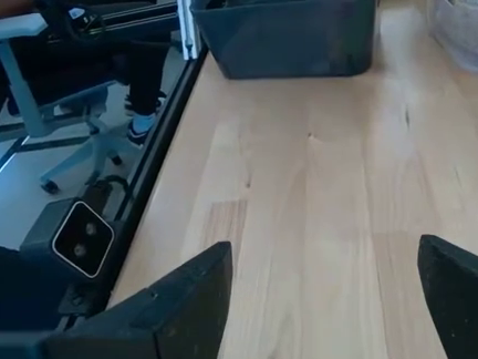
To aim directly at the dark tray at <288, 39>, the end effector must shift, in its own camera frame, up.
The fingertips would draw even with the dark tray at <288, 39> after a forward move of 30.3 cm.
